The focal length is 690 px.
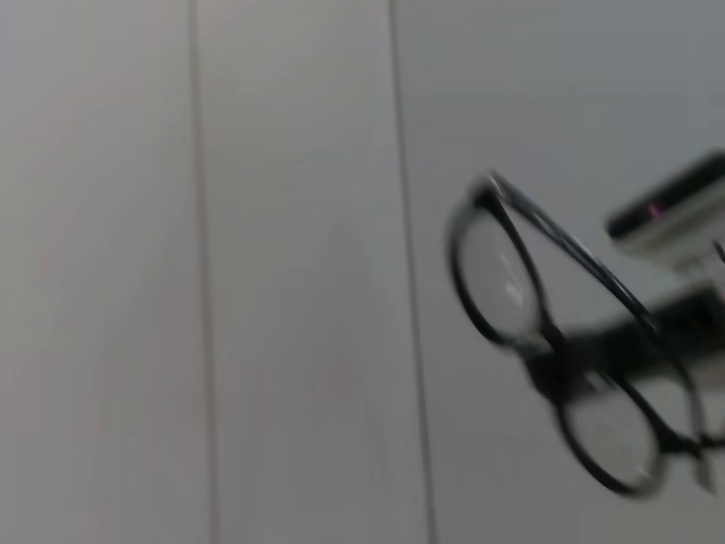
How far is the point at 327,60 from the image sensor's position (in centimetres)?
75.8

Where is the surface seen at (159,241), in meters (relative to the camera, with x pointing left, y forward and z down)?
(0.140, 0.495, -0.024)

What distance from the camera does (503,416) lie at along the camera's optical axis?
2.704ft

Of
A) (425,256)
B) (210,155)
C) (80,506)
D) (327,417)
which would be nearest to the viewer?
(80,506)

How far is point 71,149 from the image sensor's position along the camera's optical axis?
45.0cm

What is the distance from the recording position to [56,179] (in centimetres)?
44.0

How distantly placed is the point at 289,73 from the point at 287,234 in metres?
0.164

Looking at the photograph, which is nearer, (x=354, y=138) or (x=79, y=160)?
(x=79, y=160)

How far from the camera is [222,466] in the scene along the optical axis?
1.713 feet

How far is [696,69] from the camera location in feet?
2.498

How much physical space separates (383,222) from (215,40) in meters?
0.343

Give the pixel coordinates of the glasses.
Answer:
(544, 353)

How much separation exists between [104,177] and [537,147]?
52.5 centimetres

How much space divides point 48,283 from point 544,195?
1.873 feet

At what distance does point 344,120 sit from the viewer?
2.566ft

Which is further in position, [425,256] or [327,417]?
[425,256]

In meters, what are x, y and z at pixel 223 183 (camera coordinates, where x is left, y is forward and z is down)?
(0.106, 0.557, -0.074)

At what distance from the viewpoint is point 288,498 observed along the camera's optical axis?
599mm
